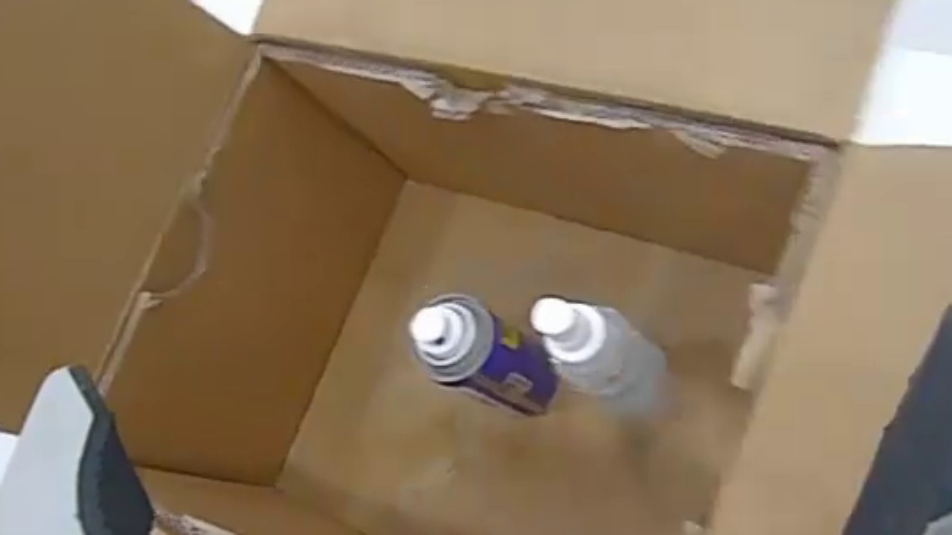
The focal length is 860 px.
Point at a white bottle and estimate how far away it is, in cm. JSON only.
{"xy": [596, 348], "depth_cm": 38.2}
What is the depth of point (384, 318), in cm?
53.7
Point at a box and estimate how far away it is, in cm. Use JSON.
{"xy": [541, 52], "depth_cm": 35.5}
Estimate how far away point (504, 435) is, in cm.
47.7
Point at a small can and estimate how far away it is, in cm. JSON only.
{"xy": [463, 343], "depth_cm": 39.6}
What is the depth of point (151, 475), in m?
0.440
